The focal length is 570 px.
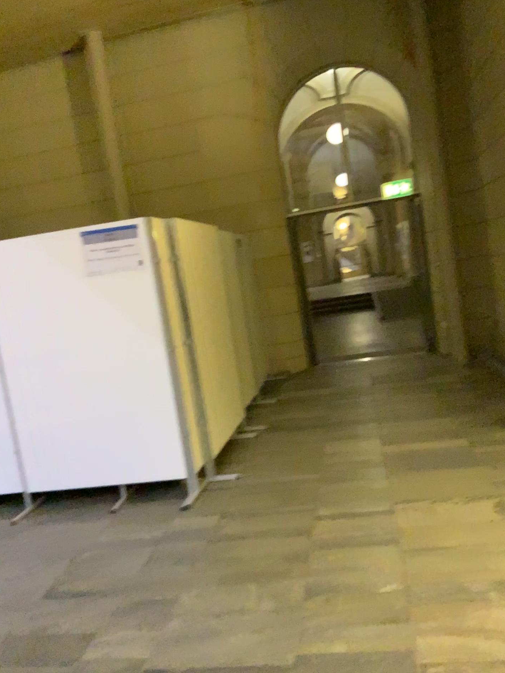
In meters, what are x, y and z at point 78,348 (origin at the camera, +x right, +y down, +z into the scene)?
(-1.20, 0.08, 3.94)

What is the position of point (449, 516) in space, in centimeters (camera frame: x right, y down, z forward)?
(106, 96, 307)

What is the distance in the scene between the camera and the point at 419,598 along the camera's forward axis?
240 centimetres

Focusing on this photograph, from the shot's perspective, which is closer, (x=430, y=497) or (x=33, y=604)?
(x=33, y=604)

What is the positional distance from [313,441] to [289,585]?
2.08m

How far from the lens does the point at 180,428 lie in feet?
12.9

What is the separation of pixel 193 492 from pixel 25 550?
109cm

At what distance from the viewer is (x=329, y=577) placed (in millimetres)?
2666

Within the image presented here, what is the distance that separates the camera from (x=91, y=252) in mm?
3810

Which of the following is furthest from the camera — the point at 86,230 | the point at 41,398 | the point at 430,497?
the point at 41,398

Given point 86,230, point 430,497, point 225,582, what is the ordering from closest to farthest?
point 225,582 < point 430,497 < point 86,230

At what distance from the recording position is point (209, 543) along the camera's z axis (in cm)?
320

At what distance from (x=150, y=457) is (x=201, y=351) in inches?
34.8

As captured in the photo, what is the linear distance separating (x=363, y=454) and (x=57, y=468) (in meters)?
2.22

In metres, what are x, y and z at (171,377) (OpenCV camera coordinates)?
(-0.55, 0.28, 3.90)

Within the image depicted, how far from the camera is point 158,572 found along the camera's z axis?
117 inches

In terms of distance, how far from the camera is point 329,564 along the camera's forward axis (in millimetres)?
2782

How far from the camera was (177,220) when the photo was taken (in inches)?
171

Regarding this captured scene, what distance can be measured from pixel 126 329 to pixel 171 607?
1.84 meters

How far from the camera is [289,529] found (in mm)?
3208

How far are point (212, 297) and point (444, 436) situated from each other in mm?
2122

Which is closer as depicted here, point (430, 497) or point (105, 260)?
point (430, 497)

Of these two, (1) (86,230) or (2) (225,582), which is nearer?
(2) (225,582)
